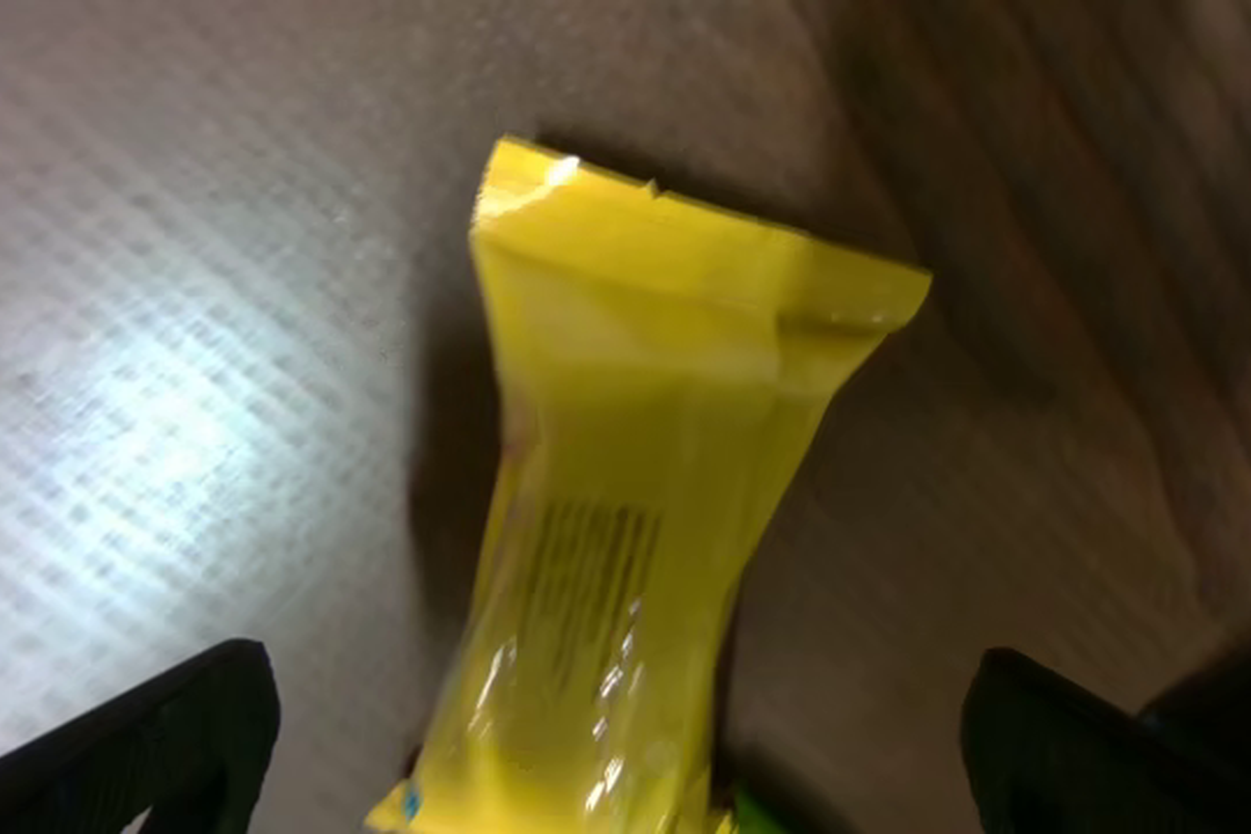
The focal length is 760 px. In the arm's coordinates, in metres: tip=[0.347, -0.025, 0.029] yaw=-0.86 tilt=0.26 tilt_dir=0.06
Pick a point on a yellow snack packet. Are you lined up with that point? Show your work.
Yellow snack packet: pixel (689, 323)
Spot straight below the gripper: (595, 637)
Gap right in the picture ≈ 0.015 m
Gap up in the picture ≈ 0.043 m
Picture right, in the arm's axes = (cos(yaw), sin(yaw)) = (cos(-0.86), sin(-0.86)) = (0.652, -0.758)
Picture up, in the arm's axes = (-sin(yaw), cos(yaw)) = (0.758, 0.652)
Move = gap right * picture right + gap up * picture up = 0.015 * (0.652, -0.758) + 0.043 * (0.758, 0.652) = (0.042, 0.017) m
Target = tip + move = (0.347, -0.025) + (0.042, 0.017) = (0.389, -0.008) m
Distance to move = sqrt(0.042^2 + 0.017^2) = 0.045 m
Lined up (within 0.02 m)? 0.045 >= 0.02, so no
